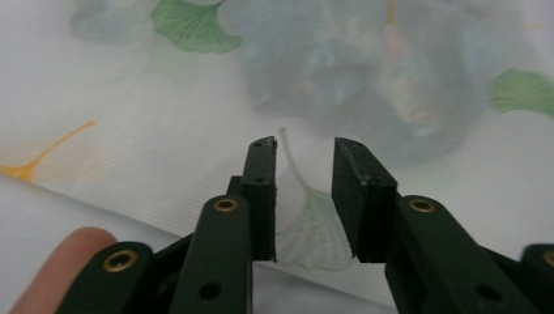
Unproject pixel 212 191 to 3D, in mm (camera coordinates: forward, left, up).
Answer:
(130, 30, -16)

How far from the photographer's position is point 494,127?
0.511 ft

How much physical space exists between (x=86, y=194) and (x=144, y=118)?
0.044 metres

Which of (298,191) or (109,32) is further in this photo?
(109,32)

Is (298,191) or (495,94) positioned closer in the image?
(298,191)

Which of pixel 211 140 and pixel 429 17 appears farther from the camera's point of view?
pixel 429 17

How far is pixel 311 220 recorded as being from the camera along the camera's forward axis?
12.8 cm

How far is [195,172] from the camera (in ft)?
0.439

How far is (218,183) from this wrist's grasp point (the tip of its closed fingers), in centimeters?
4.2

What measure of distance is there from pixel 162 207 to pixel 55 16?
148mm

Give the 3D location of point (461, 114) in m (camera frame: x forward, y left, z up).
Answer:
(0.159, -0.104, 0.024)

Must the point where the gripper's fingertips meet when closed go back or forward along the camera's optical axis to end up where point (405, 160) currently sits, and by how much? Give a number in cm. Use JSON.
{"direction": "forward", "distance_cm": 3.0}

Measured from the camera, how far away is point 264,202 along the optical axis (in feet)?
0.247

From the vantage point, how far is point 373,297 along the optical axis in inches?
4.42

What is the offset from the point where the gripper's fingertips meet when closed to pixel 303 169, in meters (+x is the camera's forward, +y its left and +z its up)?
(0.026, -0.003, 0.001)

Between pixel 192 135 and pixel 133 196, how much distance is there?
0.131 feet

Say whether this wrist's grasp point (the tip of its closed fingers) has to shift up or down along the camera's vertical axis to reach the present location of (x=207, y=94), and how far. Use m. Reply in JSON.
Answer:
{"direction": "up", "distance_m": 0.042}

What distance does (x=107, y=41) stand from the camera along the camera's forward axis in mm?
168

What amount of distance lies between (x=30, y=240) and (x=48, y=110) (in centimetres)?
6.8

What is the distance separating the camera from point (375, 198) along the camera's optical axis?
7.4 cm

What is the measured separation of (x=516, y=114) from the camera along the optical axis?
16.1 centimetres

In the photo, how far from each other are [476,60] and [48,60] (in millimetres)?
260

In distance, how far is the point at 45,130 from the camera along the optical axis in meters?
0.139

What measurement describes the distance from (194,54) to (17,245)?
0.121 metres

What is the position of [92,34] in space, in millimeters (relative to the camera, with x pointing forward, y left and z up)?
(170, 112, 74)
